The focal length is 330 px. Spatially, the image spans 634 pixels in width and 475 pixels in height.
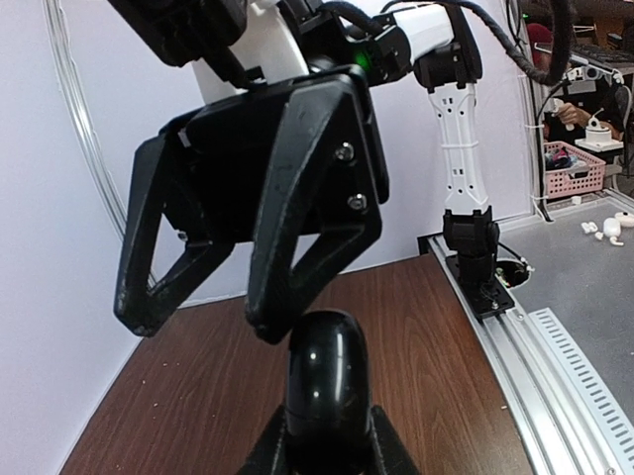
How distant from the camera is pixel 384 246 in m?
0.766

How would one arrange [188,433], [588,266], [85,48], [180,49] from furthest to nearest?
[85,48]
[588,266]
[188,433]
[180,49]

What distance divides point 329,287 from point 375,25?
0.552m

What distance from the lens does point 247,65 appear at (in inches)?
4.98

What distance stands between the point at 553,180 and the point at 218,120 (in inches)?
34.30

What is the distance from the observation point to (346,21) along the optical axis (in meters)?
0.204

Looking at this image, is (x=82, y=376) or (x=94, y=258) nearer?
(x=82, y=376)

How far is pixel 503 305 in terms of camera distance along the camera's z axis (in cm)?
46.8

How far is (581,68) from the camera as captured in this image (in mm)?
540

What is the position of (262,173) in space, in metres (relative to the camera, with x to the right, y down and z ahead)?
(-0.026, -0.031, 0.134)

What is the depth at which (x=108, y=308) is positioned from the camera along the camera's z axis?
661 mm

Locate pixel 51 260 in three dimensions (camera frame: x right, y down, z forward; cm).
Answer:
(-56.2, 2.7, 52.3)

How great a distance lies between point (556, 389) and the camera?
1.023ft

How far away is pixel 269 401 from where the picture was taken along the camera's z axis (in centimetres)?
45.0

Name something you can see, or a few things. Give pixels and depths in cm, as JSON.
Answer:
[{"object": "case", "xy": [322, 371], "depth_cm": 7.2}]

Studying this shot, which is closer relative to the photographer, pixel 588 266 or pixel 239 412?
pixel 239 412

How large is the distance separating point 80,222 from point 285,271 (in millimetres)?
783

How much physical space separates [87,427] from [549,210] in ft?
3.651
